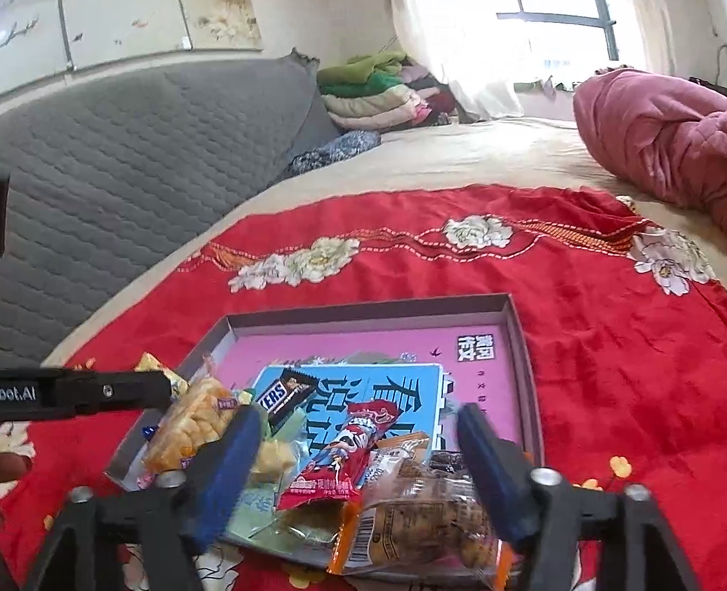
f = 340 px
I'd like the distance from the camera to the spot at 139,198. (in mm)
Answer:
715 mm
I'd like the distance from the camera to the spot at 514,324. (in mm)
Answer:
252 mm
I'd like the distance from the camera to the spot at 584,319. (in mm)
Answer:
251 mm
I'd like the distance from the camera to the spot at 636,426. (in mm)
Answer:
163 mm
